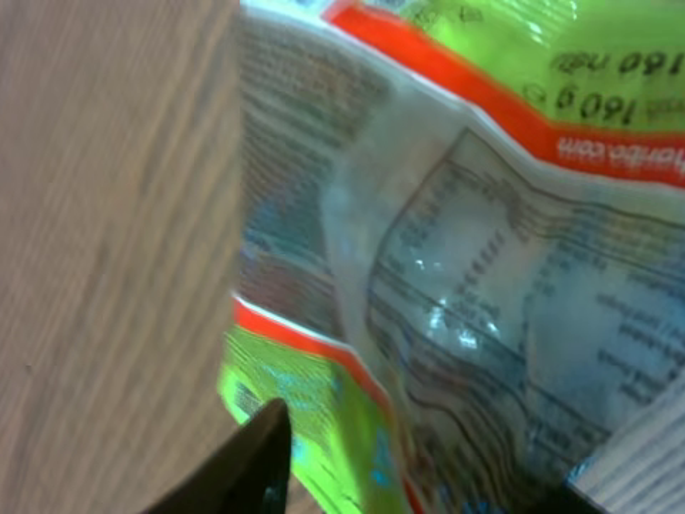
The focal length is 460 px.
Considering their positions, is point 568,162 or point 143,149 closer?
point 568,162

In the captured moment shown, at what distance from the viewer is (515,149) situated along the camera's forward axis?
0.145 m

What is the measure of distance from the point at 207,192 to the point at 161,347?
0.245ft

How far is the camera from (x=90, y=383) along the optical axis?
23.1cm

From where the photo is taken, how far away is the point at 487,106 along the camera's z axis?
14.6 centimetres

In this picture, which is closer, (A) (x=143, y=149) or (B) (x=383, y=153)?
(B) (x=383, y=153)

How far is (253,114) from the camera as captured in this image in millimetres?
168

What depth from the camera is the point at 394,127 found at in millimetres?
157

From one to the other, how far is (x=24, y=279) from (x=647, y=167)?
10.50 inches

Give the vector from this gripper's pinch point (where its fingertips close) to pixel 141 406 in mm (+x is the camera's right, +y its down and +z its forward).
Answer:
(-99, 35, 126)

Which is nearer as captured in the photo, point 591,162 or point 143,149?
point 591,162

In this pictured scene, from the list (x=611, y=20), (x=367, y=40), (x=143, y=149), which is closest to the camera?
(x=611, y=20)

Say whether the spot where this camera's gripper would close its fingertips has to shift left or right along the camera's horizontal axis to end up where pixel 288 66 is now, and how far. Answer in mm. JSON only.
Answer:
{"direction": "left", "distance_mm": 25}

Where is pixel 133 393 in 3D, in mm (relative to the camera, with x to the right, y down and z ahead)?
(-96, 63, 221)

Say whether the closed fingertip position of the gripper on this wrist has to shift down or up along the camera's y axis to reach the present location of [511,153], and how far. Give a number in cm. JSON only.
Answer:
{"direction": "up", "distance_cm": 6.8}

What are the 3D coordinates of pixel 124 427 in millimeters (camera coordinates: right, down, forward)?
(-104, 82, 228)

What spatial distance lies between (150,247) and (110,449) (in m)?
0.110

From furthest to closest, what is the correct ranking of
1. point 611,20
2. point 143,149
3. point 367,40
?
point 143,149 > point 367,40 > point 611,20

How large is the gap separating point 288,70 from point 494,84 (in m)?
0.071

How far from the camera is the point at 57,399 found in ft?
0.795

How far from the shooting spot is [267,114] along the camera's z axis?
0.169 metres

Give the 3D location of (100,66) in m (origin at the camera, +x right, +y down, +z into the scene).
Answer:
(-0.097, -0.077, 0.191)

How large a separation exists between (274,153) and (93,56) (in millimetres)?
89

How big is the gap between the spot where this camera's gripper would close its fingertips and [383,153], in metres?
0.095

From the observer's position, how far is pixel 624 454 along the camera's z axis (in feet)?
0.472

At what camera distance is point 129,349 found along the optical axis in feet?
0.708
